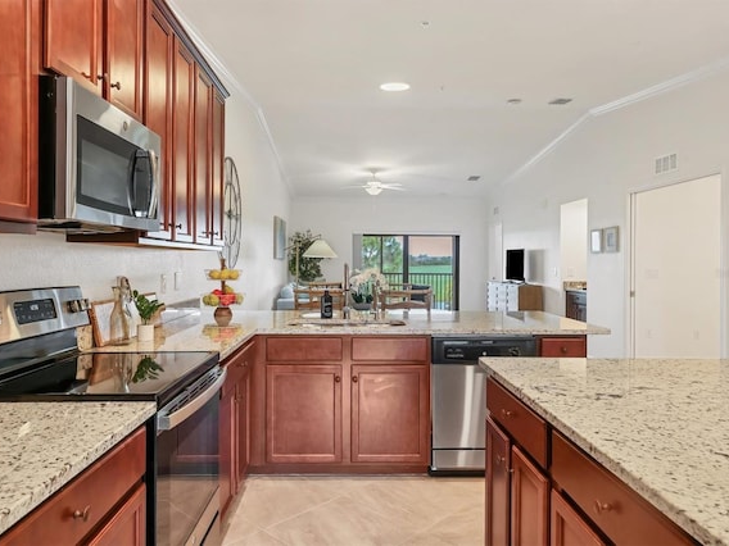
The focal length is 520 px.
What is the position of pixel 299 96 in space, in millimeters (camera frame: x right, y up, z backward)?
(-607, 1649, -4884)

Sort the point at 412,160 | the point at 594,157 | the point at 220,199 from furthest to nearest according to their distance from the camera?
the point at 412,160 > the point at 594,157 > the point at 220,199

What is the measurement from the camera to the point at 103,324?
2.14 meters

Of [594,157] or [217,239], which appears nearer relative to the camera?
[217,239]

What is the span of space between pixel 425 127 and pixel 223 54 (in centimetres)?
277

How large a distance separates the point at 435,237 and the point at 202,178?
29.0 ft

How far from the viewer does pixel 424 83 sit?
4512mm

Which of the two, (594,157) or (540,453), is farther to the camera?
(594,157)

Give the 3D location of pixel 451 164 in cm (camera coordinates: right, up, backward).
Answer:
(131, 164, -798)

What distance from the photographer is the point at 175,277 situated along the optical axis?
3206mm

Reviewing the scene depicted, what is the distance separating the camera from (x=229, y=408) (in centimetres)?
239

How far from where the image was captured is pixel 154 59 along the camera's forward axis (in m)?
2.15

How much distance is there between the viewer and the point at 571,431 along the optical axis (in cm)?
118

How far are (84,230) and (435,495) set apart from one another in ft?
7.25

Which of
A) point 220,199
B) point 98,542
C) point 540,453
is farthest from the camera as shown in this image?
point 220,199

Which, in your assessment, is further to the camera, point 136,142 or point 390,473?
point 390,473

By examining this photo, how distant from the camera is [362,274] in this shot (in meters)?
3.56

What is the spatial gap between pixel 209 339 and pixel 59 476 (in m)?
1.57

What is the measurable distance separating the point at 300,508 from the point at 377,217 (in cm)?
871

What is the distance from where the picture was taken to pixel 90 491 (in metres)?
1.04

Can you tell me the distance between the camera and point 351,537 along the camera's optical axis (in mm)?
2433

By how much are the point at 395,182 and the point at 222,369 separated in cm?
761

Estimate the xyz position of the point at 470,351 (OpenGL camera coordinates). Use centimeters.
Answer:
(60, -45, -301)
